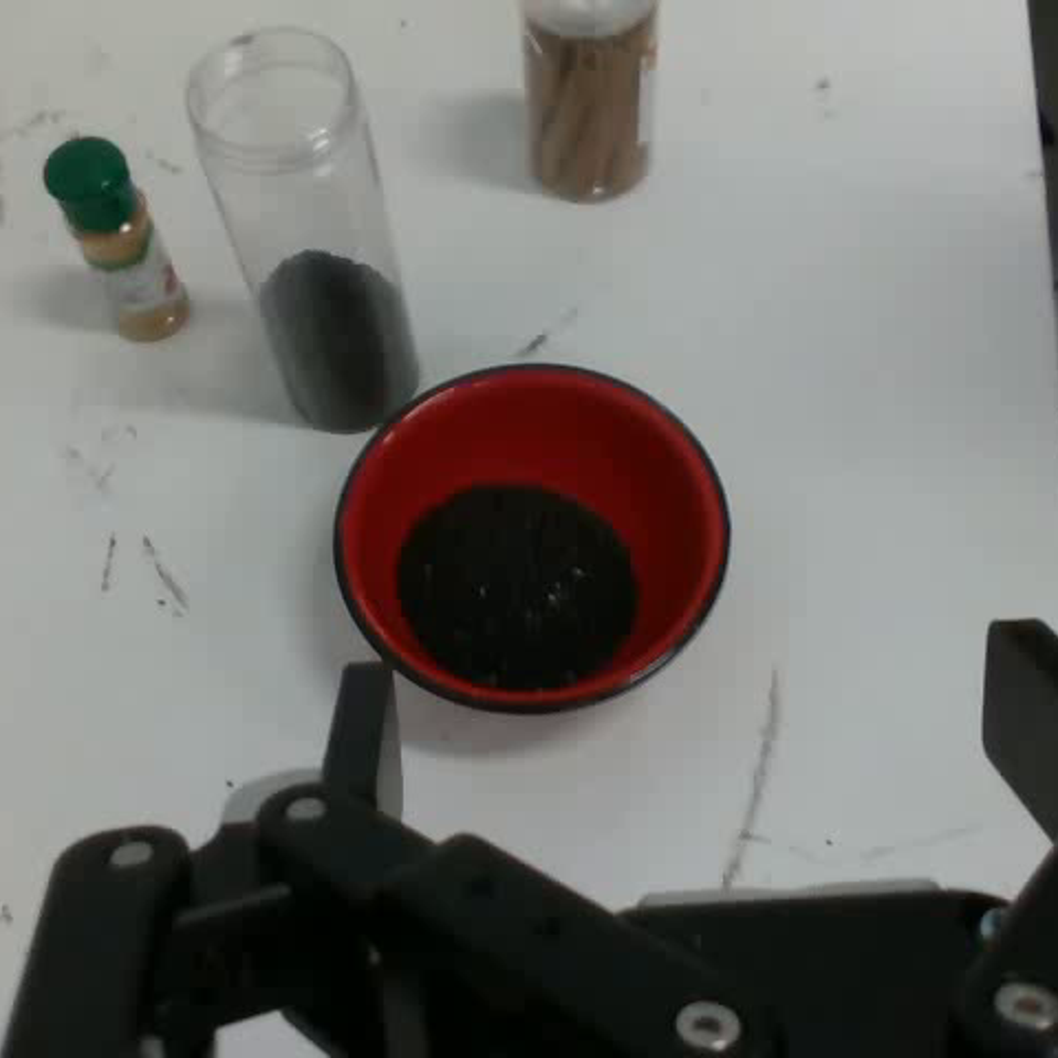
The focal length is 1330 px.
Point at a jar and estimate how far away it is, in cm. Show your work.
Location: (278, 120)
Edge pixels: (236, 251), (384, 209)
Size in pixels = sqrt((384 - 236)^2 + (251 - 209)^2) = 154 px
True size ≈ 6.0 cm
Depth = focal length * true size / size in pixels = 1330 * 6.0 / 154 = 51.8 cm
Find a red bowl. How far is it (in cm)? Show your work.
Location: (571, 430)
Edge pixels: (336, 538), (728, 538)
Size in pixels = 728 - 336 = 392 px
True size ≈ 15.1 cm
Depth = focal length * true size / size in pixels = 1330 * 15.1 / 392 = 51.2 cm
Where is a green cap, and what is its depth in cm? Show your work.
Location: (87, 170)
Edge pixels: (67, 144), (120, 225)
Size in pixels = sqrt((120 - 67)^2 + (225 - 144)^2) = 97 px
True size ≈ 4.0 cm
Depth = focal length * true size / size in pixels = 1330 * 4.0 / 97 = 54.8 cm
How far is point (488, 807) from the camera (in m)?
0.527
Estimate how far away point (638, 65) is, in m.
0.606
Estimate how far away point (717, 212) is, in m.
0.664
